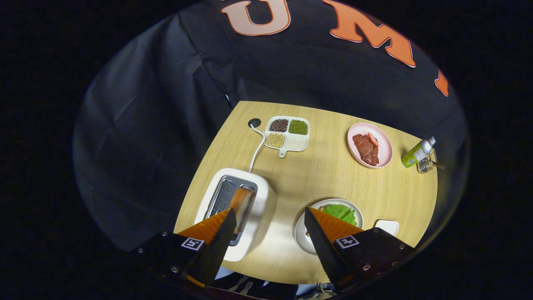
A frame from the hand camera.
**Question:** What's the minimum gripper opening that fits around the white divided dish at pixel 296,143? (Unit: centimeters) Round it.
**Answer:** Roughly 17 centimeters

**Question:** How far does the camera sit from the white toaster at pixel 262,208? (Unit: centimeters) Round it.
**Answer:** Roughly 23 centimeters

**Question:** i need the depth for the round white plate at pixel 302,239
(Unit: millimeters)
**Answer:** Roughly 303 millimeters

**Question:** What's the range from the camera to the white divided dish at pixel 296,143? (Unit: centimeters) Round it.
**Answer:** Roughly 47 centimeters

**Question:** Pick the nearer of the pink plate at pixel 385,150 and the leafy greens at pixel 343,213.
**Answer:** The leafy greens

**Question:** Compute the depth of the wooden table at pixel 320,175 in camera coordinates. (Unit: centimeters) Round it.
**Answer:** Roughly 41 centimeters

